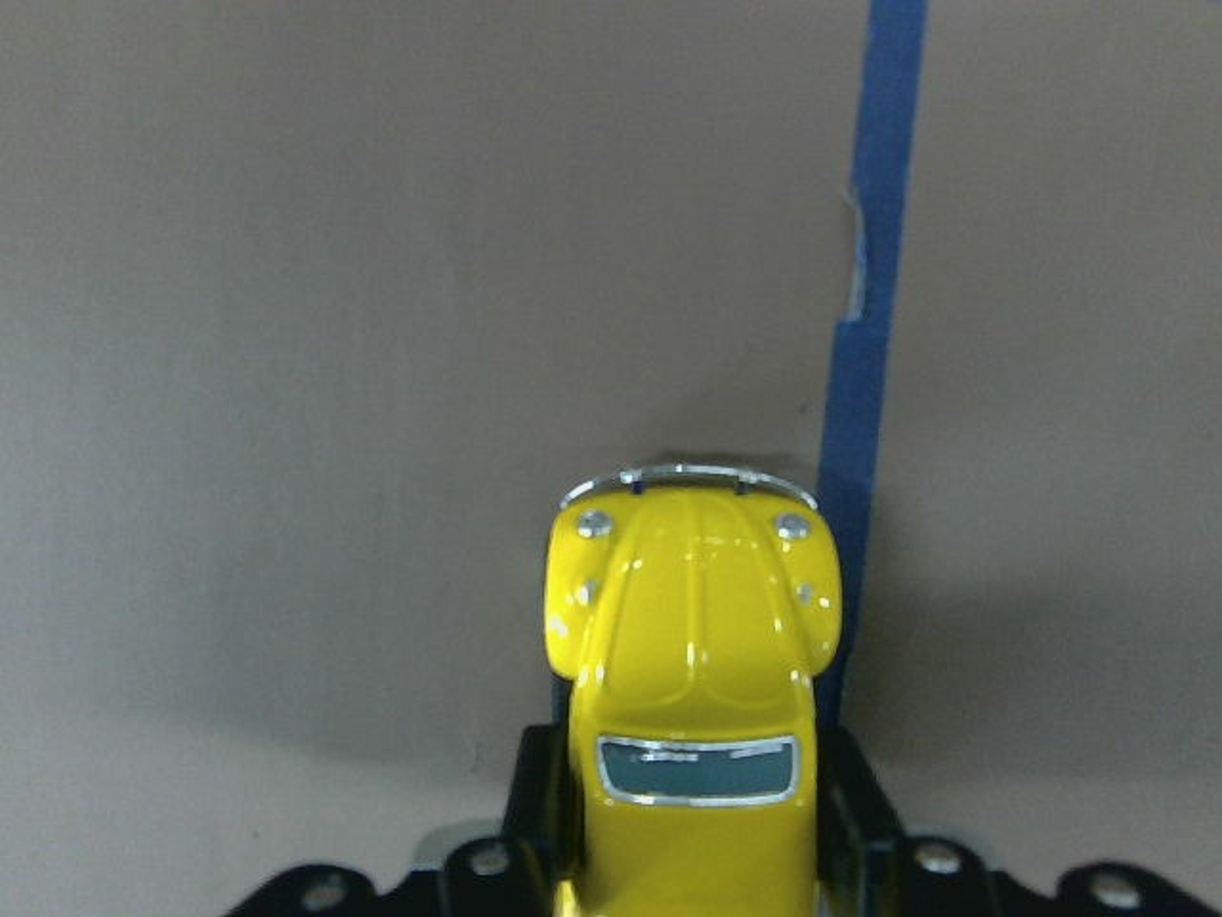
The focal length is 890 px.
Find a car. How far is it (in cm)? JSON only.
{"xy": [694, 574], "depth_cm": 13.8}
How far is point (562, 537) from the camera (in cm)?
14.3
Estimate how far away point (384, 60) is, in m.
0.150
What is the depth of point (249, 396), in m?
0.156
